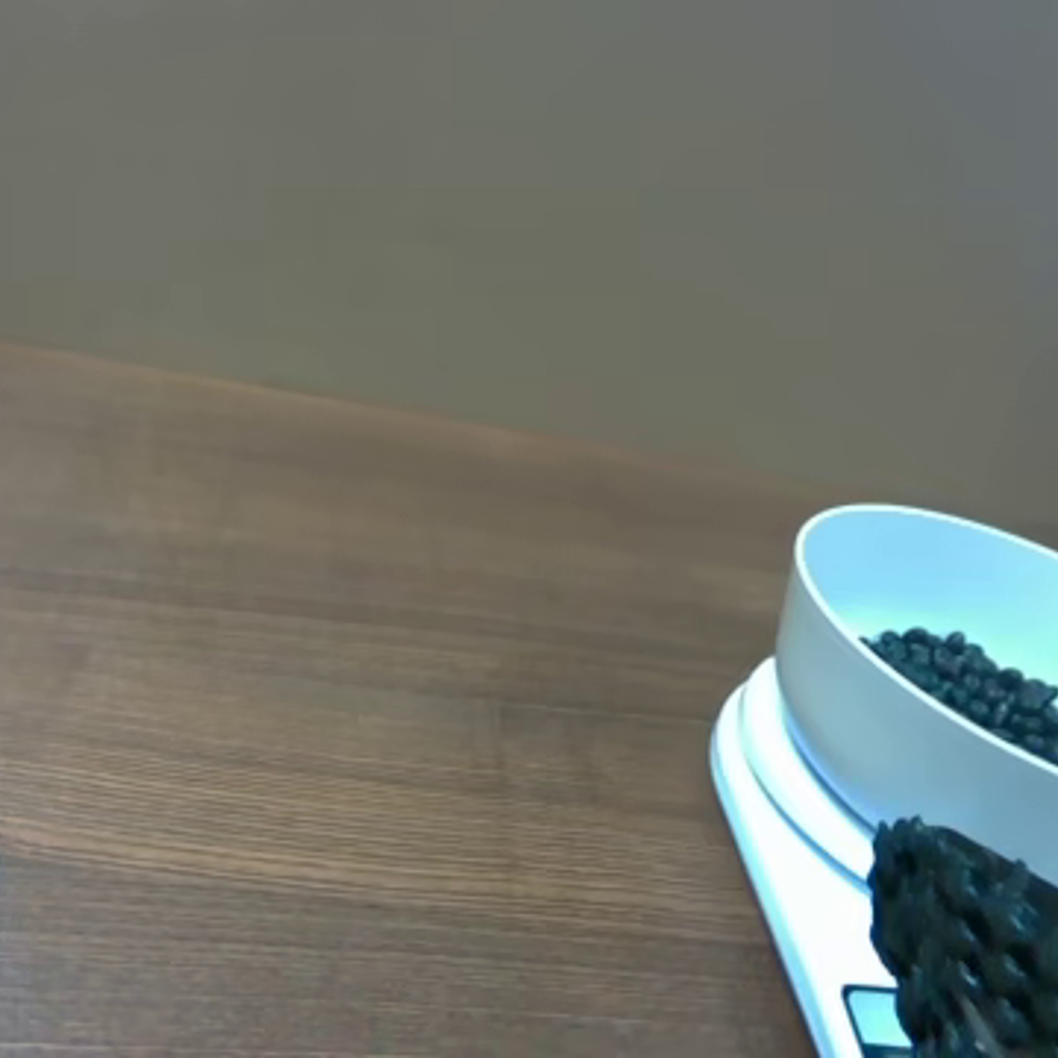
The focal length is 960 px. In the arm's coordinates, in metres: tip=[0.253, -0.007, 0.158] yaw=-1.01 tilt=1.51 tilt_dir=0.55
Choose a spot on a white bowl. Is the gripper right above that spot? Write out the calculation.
White bowl: pixel (900, 568)
Going straight down, the gripper lands: below the image
Offset right in the image ≈ 0.204 m
Offset up in the image ≈ 0.267 m
Image right, in the arm's axes = (cos(yaw), sin(yaw)) = (cos(-1.01), sin(-1.01)) = (0.532, -0.847)
Image up, in the arm's axes = (-sin(yaw), cos(yaw)) = (0.847, 0.532)
Move = offset right × image right + offset up × image up = 0.204 × (0.532, -0.847) + 0.267 × (0.847, 0.532) = (0.335, -0.031) m
Target = tip + move = (0.253, -0.007) + (0.335, -0.031) = (0.588, -0.038) m
Length of the move = √(0.335² + (-0.031)²) = 0.336 m
Lined up (within 0.02 m)? 0.336 ≥ 0.02, so no
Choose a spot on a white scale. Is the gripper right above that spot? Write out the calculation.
White scale: pixel (800, 836)
Going straight down, the gripper lands: below the image
Offset right in the image ≈ 0.149 m
Offset up in the image ≈ 0.164 m
Image right, in the arm's axes = (cos(yaw), sin(yaw)) = (cos(-1.01), sin(-1.01)) = (0.532, -0.847)
Image up, in the arm's axes = (-sin(yaw), cos(yaw)) = (0.847, 0.532)
Move = offset right × image right + offset up × image up = 0.149 × (0.532, -0.847) + 0.164 × (0.847, 0.532) = (0.218, -0.039) m
Target = tip + move = (0.253, -0.007) + (0.218, -0.039) = (0.471, -0.046) m
Length of the move = √(0.218² + (-0.039)²) = 0.221 m
Lined up (within 0.02 m)? 0.221 ≥ 0.02, so no
